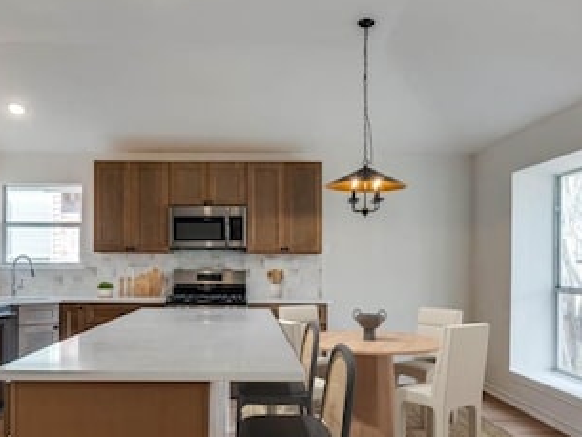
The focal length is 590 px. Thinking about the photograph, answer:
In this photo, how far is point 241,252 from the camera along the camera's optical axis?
5.99 m

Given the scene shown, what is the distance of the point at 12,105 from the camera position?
17.1 feet

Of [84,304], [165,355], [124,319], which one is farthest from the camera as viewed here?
[84,304]

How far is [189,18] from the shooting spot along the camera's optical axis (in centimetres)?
398

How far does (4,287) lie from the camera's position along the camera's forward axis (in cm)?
576

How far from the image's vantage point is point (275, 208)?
228 inches

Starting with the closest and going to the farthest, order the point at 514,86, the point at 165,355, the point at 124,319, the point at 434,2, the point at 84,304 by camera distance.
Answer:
the point at 165,355 → the point at 124,319 → the point at 434,2 → the point at 514,86 → the point at 84,304

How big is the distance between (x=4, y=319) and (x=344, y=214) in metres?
3.33

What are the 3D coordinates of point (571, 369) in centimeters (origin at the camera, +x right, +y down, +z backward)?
(225, 123, -489)

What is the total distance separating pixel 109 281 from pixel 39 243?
82 cm

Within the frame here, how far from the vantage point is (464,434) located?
4093 millimetres

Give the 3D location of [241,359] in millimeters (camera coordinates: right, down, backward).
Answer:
(-154, 433, -1776)

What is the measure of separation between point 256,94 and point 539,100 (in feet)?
7.26

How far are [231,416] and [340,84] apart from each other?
285 centimetres

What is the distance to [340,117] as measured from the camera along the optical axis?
220 inches

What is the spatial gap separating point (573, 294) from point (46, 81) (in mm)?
4659

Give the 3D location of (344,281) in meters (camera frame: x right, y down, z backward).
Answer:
(0.53, 0.65, -6.05)

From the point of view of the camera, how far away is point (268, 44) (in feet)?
14.5

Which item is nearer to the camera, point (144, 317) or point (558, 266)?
point (144, 317)

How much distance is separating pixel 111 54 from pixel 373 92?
85.8 inches

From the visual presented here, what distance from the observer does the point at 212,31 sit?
164 inches

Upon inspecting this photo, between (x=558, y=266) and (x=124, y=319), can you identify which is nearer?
(x=124, y=319)
